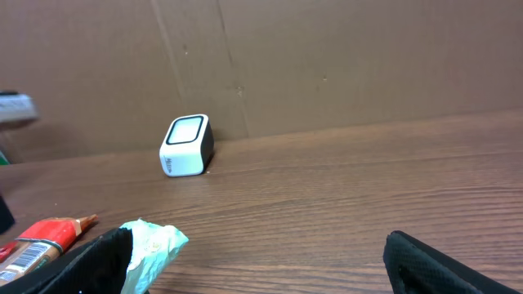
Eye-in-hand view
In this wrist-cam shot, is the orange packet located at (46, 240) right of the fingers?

no

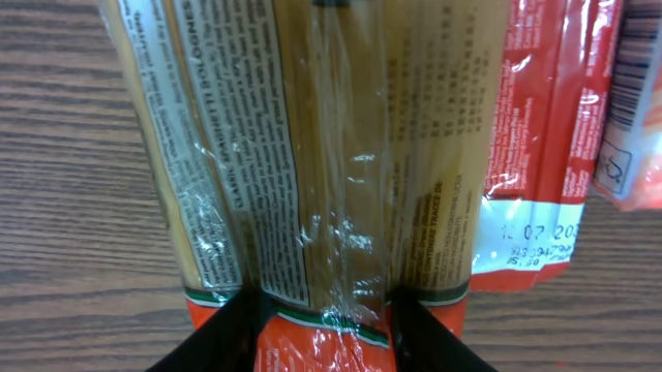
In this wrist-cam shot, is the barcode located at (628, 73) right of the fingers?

yes

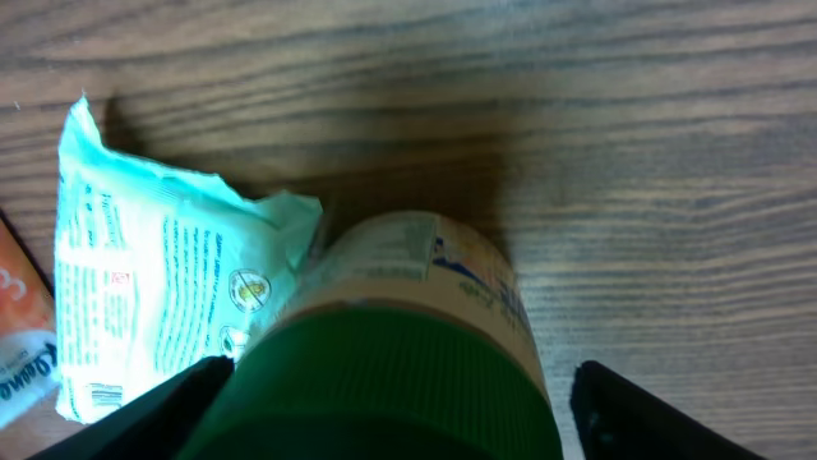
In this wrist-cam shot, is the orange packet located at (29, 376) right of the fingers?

no

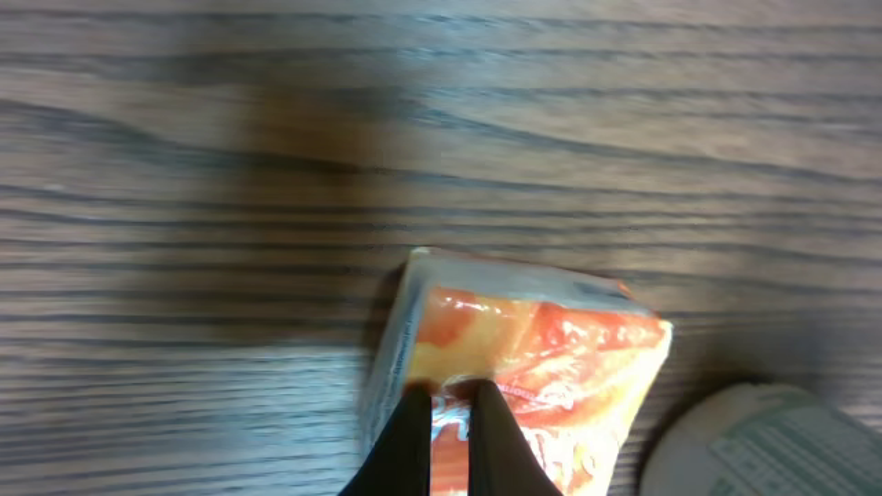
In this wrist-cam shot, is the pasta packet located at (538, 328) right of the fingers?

yes

